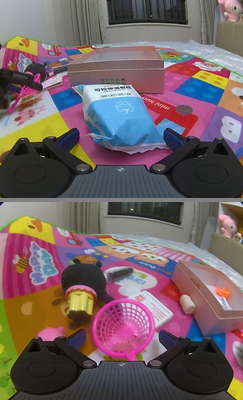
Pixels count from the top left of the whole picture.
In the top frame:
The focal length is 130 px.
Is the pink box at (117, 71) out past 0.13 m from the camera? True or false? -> true
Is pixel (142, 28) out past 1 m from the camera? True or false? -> true
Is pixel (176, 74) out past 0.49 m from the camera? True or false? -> false
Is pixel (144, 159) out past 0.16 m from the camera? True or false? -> false
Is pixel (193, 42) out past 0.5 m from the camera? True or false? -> true
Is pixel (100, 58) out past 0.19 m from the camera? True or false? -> true
